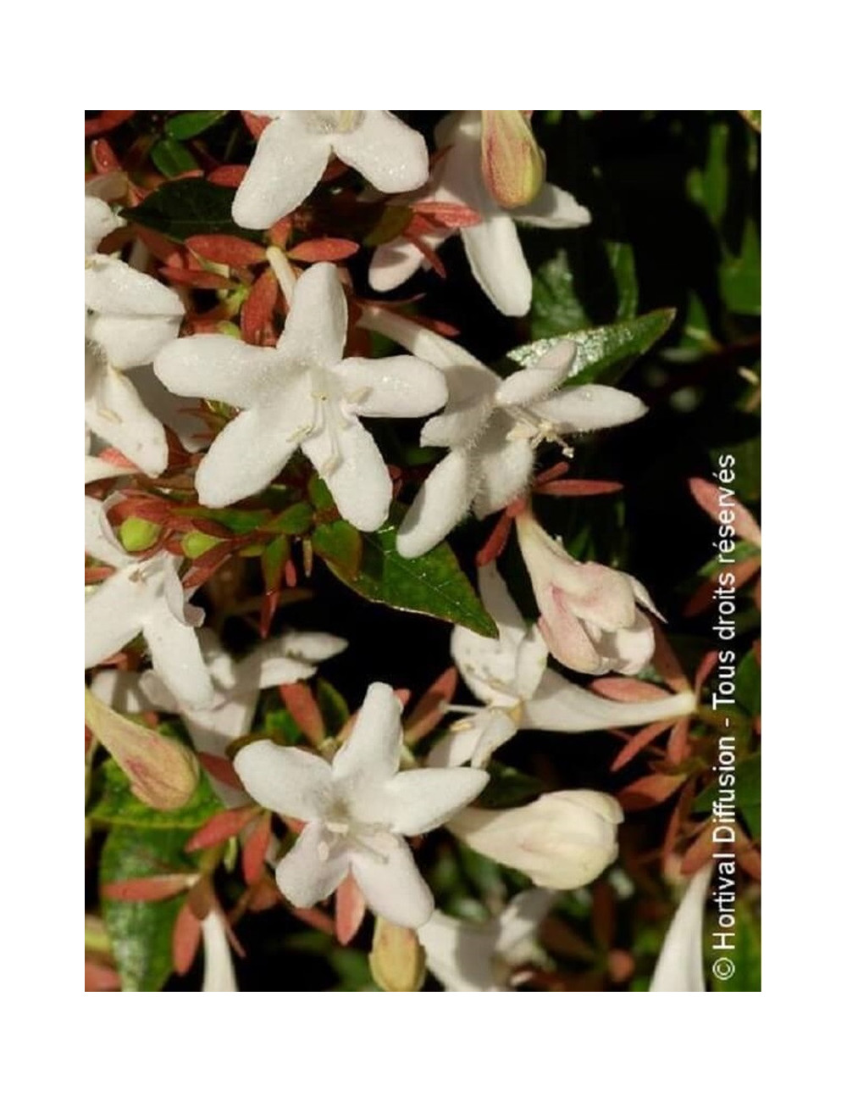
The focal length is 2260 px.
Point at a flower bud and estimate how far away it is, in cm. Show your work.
Position in the image: (546, 836)
Opposite edges: (447, 826), (615, 837)
Span in the image = √((615 - 447)² + (837 - 826)²) = 168 px
Real span ≈ 1.2 cm
Depth = focal length × real span / span in the image = 2260 × 1.2 / 168 = 16.1 cm
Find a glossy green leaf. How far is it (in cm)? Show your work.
Position in the image: (402, 576)
Opposite edges: (314, 533), (495, 624)
Span in the image = √((495 - 314)² + (624 - 533)²) = 203 px
Real span ≈ 1.4 cm
Depth = focal length × real span / span in the image = 2260 × 1.4 / 203 = 15.6 cm
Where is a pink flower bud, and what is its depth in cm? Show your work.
Position in the image: (586, 607)
Opposite edges: (517, 519), (640, 669)
Span in the image = √((640 - 517)² + (669 - 519)²) = 194 px
Real span ≈ 1.4 cm
Depth = focal length × real span / span in the image = 2260 × 1.4 / 194 = 16.3 cm
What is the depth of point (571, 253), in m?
0.186
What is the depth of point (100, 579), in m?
0.169
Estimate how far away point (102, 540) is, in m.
0.164
